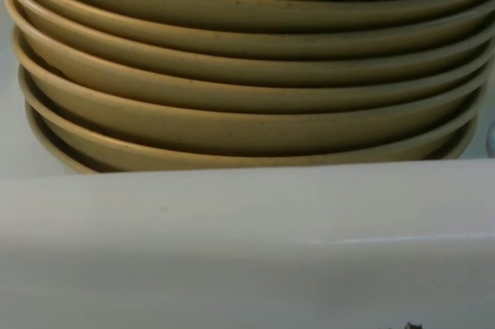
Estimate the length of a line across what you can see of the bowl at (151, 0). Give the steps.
Physical span ≈ 12.8 cm
Edge pixels: (91, 4), (474, 4)
Span in pixels = 474 - 91 = 383 px
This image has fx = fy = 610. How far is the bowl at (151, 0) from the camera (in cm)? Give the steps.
Depth = focal length × physical span / span in pixels = 610 × 12.8 / 383 = 20.4 cm
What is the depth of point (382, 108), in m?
0.210
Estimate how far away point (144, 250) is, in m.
0.127
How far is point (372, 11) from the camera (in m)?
0.187
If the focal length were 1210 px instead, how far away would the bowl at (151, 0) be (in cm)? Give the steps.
Depth = focal length × physical span / span in pixels = 1210 × 12.8 / 383 = 40.4 cm
